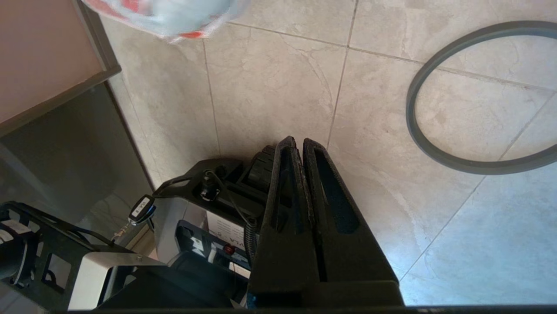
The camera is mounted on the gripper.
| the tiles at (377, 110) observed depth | 52.1 cm. |
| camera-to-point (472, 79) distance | 42.2 cm. |
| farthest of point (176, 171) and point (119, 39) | Point (176, 171). |
